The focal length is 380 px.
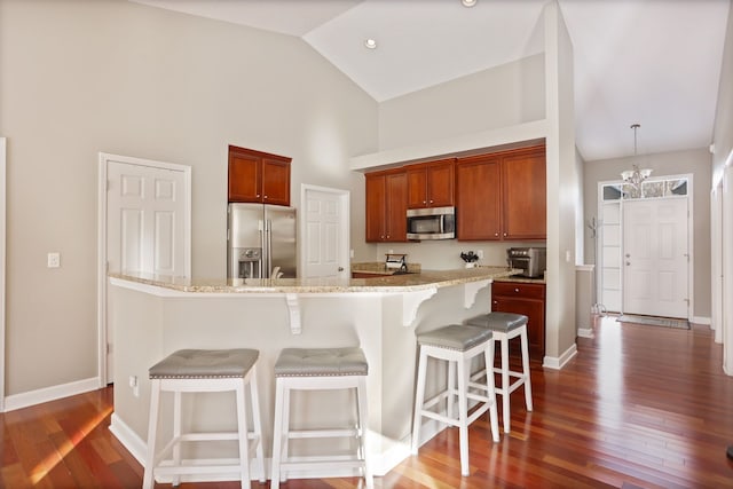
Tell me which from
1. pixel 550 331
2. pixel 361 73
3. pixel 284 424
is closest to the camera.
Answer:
pixel 284 424

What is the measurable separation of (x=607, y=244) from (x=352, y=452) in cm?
662

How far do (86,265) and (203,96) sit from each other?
197 cm

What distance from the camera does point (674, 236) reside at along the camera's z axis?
6176mm

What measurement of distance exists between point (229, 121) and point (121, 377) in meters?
2.78

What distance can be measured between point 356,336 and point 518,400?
5.69ft

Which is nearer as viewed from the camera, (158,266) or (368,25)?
(158,266)

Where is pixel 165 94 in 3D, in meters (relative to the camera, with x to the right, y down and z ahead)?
(-1.93, -1.44, 3.67)

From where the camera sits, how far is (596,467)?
2.10 m

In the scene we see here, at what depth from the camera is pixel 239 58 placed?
14.0 feet

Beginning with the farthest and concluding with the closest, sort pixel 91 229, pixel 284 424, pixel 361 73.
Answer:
pixel 361 73, pixel 91 229, pixel 284 424

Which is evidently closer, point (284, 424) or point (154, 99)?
point (284, 424)

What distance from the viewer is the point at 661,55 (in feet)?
13.3

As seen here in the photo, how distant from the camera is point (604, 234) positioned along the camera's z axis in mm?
6898

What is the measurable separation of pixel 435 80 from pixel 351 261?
111 inches

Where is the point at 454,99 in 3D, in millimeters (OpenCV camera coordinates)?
(1215, -2017, 5305)

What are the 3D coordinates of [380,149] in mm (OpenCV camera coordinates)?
(227, -1508, 6066)

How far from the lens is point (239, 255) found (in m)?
4.17

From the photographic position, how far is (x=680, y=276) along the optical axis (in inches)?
241

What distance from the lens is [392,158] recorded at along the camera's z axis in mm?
5184

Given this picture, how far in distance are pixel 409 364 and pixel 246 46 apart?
3.92 meters

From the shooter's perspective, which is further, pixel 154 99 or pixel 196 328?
pixel 154 99

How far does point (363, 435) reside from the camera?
1.81m
